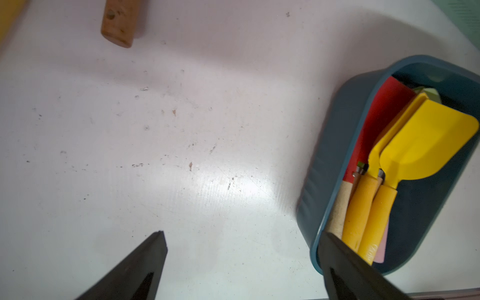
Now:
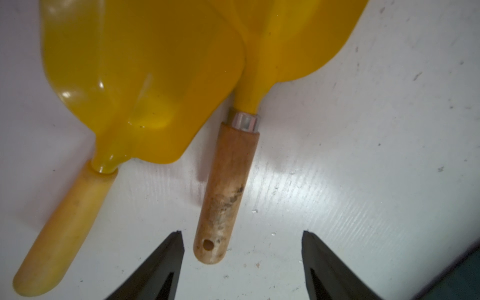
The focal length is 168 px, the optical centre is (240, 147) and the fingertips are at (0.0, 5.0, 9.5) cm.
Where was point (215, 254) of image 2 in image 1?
[117, 25]
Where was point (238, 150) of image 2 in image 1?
out of view
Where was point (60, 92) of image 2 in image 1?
out of view
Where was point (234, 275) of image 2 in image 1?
[154, 126]
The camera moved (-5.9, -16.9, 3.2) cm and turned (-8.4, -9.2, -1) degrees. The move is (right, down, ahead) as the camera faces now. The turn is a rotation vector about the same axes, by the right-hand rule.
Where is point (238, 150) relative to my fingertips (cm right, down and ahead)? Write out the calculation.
Match in image 1: out of view, so can't triangulate
Depth by eye ≈ 8.4 cm
Right of the camera = (x - centre x) · depth / focal length = (238 - 240) · 8.4 / 168 = -0.1 cm
Down from the camera = (y - centre y) · depth / focal length = (150 - 147) · 8.4 / 168 = 0.2 cm
From the fingertips = (right, down, depth) - fingertips = (-0.1, 0.2, 8.4) - (0.0, 5.0, 9.5) = (-0.1, -4.8, -1.1) cm
Between the fingers? no
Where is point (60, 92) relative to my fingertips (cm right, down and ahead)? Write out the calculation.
Match in image 1: out of view, so can't triangulate
Depth by eye ≈ 8.2 cm
Right of the camera ≈ -8.8 cm
Down from the camera ≈ -2.5 cm
From the fingertips = (right, down, depth) - fingertips = (-8.8, -2.5, 8.2) - (0.0, 5.0, 9.5) = (-8.8, -7.5, -1.3) cm
Between the fingers? no
